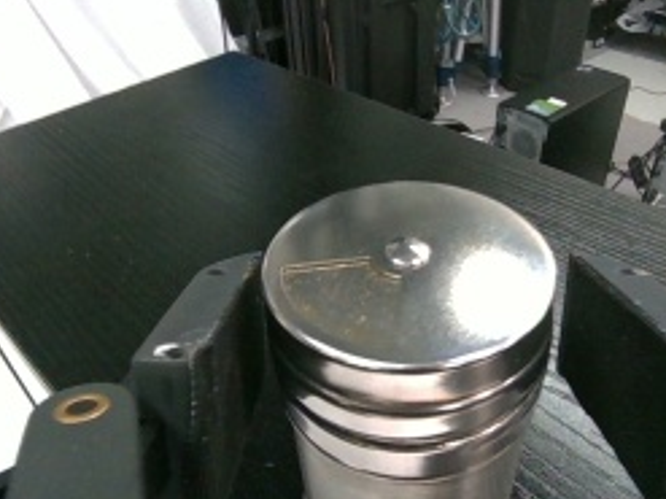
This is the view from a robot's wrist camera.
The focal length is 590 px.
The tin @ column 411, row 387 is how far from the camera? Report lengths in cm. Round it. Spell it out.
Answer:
six centimetres
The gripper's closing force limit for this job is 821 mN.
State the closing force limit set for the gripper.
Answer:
821 mN
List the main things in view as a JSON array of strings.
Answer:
["metal canister", "black gripper jaws", "black tabletop", "black box-shaped case", "cables", "white fabric or sheet"]
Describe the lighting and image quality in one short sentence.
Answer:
The image is somewhat soft and low in resolution, with a bright glare on the metal and a very bright area at the upper left.
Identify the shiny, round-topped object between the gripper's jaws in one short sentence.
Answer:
It is a cylindrical metal container, like a spice shaker, with a flat lid and a small rivet at its centre.
